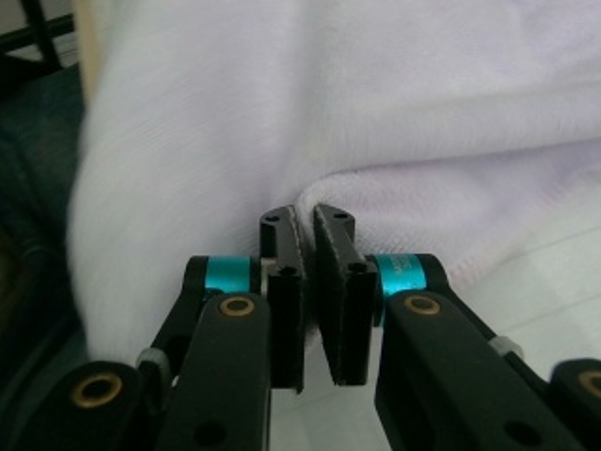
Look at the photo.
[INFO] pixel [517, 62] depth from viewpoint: 19 cm
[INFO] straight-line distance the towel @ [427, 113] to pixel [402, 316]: 12 cm
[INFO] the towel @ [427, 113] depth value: 17 cm
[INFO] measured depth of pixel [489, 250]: 16 cm
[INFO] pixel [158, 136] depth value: 16 cm
